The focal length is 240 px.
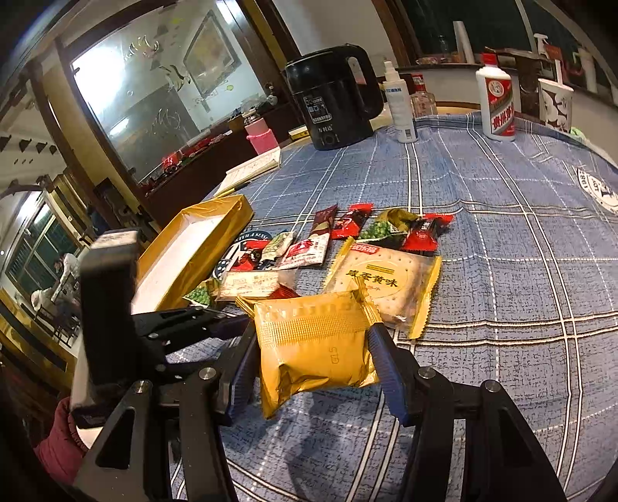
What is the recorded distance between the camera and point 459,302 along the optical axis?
0.17 m

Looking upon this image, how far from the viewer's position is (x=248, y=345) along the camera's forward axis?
0.09 m

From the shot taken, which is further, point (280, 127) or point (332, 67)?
point (280, 127)

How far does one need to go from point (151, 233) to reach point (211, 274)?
1308mm

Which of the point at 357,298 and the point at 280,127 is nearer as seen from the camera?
the point at 357,298

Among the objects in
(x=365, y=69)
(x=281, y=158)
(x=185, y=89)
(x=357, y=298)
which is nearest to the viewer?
(x=357, y=298)

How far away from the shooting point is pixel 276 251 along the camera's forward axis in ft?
0.92

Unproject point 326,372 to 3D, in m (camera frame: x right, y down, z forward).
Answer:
(0.005, 0.046, 0.096)

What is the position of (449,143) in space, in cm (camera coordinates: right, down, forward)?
(25.4, -23.1, 35.1)

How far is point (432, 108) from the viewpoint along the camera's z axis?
38.4 centimetres

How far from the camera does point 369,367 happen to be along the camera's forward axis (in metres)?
0.10

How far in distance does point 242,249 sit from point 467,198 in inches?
12.50

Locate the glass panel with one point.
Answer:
(154, 89)

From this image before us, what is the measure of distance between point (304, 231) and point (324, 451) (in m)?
0.26

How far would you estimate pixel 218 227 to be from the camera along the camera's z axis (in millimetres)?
336

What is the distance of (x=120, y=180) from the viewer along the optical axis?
991 millimetres

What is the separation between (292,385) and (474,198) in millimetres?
286

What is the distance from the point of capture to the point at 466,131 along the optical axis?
0.36 meters
